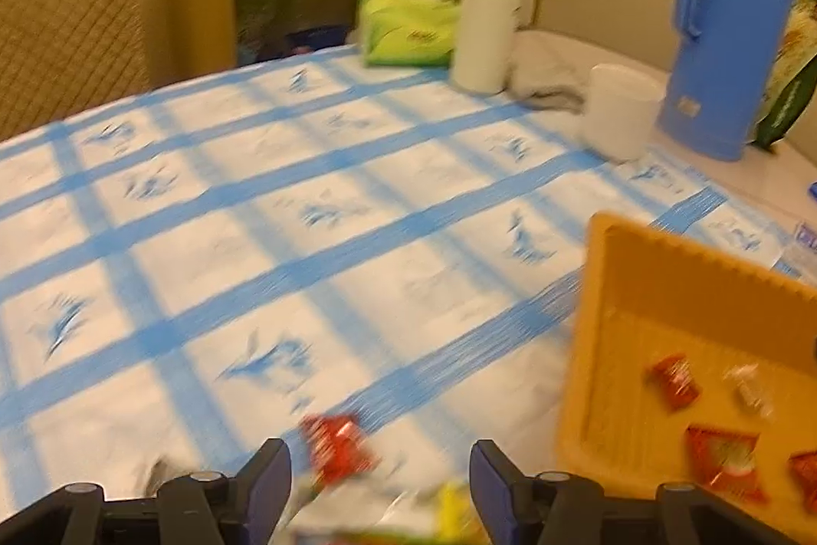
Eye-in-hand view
<question>To pass between the green tissue pack near <405, 31> and the blue thermos near <734, 19> without going around either, which side of the green tissue pack near <405, 31> should the fingers skim past, right or left?</question>
<answer>Right</answer>
<question>Would it be incorrect to say the chair near <44, 19> sits farther from the lens than the white bottle near <485, 19>?</question>
<answer>No</answer>
<question>Would the chair near <44, 19> get closer to the centre if the camera's view shifted left?</question>
<answer>Yes</answer>
<question>Would the white cup near <623, 111> survive a crop that discards the left half of the image?</question>
<answer>Yes</answer>
<question>If the green tissue pack near <405, 31> gets picked up only if it is not farther from the camera than the red packet near <337, 444>, does the green tissue pack near <405, 31> get picked up?</question>
<answer>No</answer>
